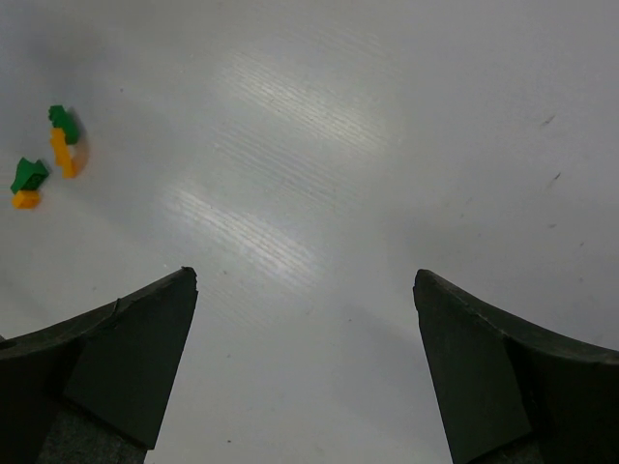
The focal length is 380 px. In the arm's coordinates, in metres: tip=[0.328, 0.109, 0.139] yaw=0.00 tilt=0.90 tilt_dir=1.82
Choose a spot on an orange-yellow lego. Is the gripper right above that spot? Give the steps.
Orange-yellow lego: pixel (26, 198)
Spot straight below the gripper: (364, 253)
Gap right in the image ≈ -0.314 m
Gap up in the image ≈ 0.044 m
Image right, in the arm's axes = (cos(yaw), sin(yaw)) = (cos(0.00), sin(0.00)) = (1.000, 0.000)
Image up, in the arm's axes = (-sin(yaw), cos(yaw)) = (0.000, 1.000)
Move = gap right * image right + gap up * image up = -0.314 * (1.000, 0.000) + 0.044 * (0.000, 1.000) = (-0.314, 0.044) m
Goal = tip + move = (0.328, 0.109) + (-0.314, 0.044) = (0.014, 0.153) m
Distance to move = sqrt((-0.314)^2 + 0.044^2) = 0.317 m
Lined up (within 0.02 m)? 0.317 >= 0.02, so no
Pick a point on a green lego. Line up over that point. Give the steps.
Green lego: pixel (31, 174)
Spot straight below the gripper: (364, 253)
Gap right in the image ≈ -0.304 m
Gap up in the image ≈ 0.066 m
Image right, in the arm's axes = (cos(yaw), sin(yaw)) = (cos(0.00), sin(0.00)) = (1.000, 0.000)
Image up, in the arm's axes = (-sin(yaw), cos(yaw)) = (0.000, 1.000)
Move = gap right * image right + gap up * image up = -0.304 * (1.000, 0.000) + 0.066 * (0.000, 1.000) = (-0.304, 0.066) m
Goal = tip + move = (0.328, 0.109) + (-0.304, 0.066) = (0.024, 0.175) m
Distance to move = sqrt((-0.304)^2 + 0.066^2) = 0.311 m
Lined up before the move (within 0.02 m)? 0.311 >= 0.02, so no
